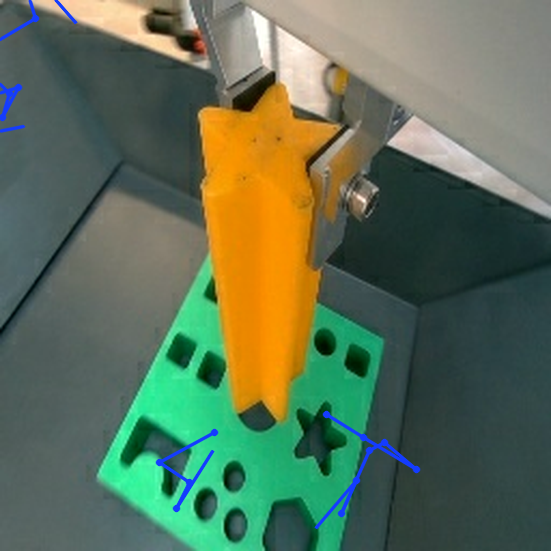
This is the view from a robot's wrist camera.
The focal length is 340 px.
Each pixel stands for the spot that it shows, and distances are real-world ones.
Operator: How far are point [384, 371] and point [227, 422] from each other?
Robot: About 211 millimetres.
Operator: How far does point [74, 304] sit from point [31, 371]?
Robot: About 77 millimetres.
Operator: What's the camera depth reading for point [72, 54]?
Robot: About 483 millimetres.
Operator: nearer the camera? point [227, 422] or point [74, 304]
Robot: Point [227, 422].
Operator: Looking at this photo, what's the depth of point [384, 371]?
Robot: About 432 millimetres.
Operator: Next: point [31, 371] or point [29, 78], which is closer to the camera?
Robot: Point [31, 371].
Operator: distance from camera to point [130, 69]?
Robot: About 461 millimetres.
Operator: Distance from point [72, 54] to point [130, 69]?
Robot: About 100 millimetres.
